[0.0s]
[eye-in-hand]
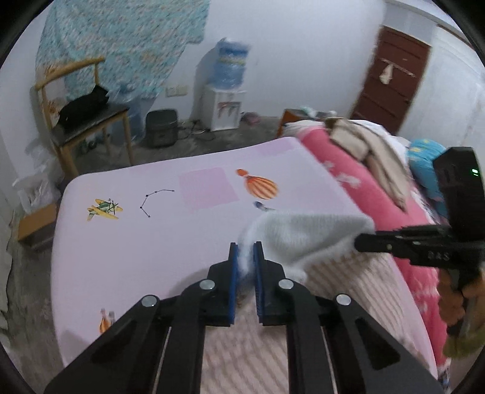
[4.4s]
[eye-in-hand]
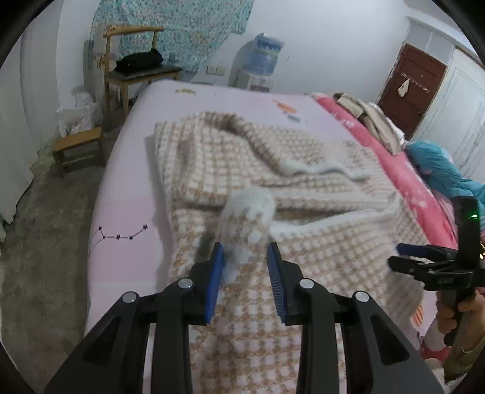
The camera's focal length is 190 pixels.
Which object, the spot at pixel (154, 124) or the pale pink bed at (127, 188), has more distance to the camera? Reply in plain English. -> That's the spot at pixel (154, 124).
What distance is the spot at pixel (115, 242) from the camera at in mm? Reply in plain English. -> The depth is 145 millimetres.
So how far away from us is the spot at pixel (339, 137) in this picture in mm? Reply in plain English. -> 434 millimetres or so.
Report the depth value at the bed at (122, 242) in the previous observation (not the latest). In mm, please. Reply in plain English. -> About 226 millimetres from the camera.
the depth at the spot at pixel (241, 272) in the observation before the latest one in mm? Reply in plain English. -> Depth: 107 millimetres.
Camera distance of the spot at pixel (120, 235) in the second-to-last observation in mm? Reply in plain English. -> Close to 233 millimetres.
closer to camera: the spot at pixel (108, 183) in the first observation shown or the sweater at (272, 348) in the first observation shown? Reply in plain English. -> The sweater at (272, 348) in the first observation shown sits closer.
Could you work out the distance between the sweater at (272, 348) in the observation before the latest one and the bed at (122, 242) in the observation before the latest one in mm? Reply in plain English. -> Close to 241 millimetres.
